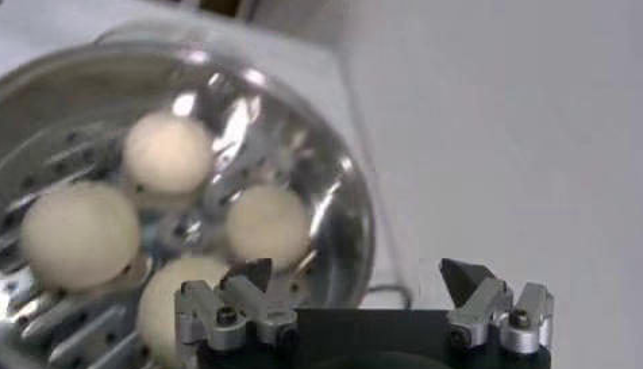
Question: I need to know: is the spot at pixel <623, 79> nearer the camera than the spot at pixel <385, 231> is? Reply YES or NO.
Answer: YES

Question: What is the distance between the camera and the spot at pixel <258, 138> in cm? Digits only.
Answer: 46.5

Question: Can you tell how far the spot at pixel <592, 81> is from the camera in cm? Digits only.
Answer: 39.8

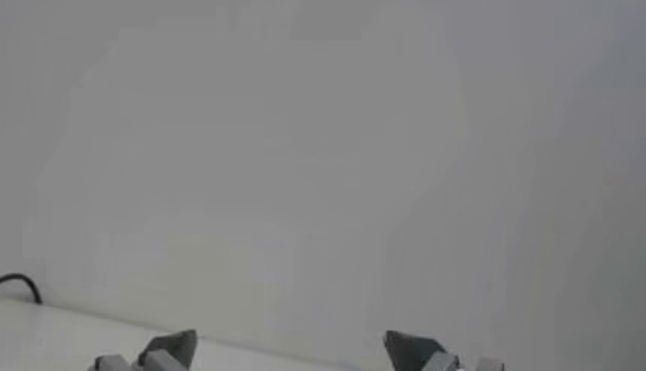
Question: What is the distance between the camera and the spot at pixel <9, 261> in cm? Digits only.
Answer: 56.0

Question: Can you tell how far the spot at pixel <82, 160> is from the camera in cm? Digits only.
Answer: 54.0

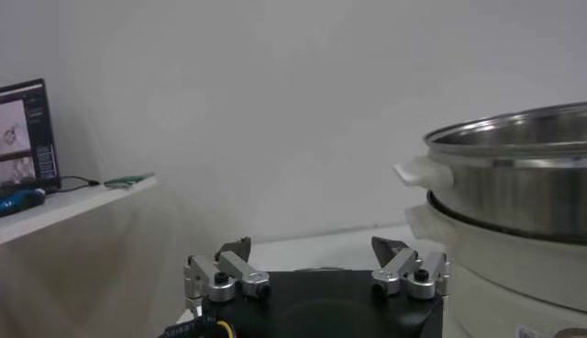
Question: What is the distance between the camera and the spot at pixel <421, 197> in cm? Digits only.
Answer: 64.9

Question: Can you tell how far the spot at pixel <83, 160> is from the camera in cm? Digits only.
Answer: 77.1

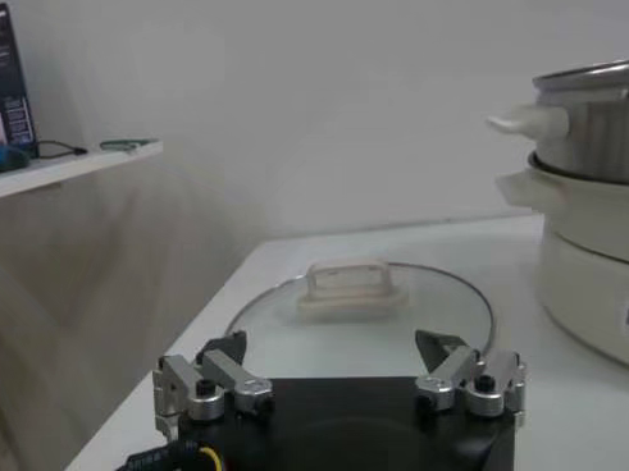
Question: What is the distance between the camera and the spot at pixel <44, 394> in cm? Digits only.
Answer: 104.8

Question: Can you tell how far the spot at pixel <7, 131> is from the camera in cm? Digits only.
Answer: 73.3

